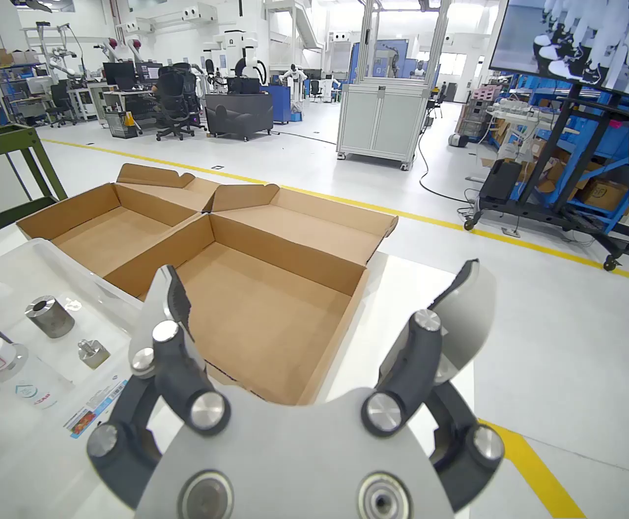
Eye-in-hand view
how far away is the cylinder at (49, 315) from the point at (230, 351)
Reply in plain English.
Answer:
The point at (230, 351) and the cylinder at (49, 315) sit about 0.26 m from each other.
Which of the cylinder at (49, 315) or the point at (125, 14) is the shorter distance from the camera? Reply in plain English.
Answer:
Of the cylinder at (49, 315) and the point at (125, 14), nearest the camera position is the cylinder at (49, 315).
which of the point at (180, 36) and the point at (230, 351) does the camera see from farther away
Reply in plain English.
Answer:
From the camera's viewpoint, the farther of the point at (180, 36) and the point at (230, 351) is the point at (180, 36).
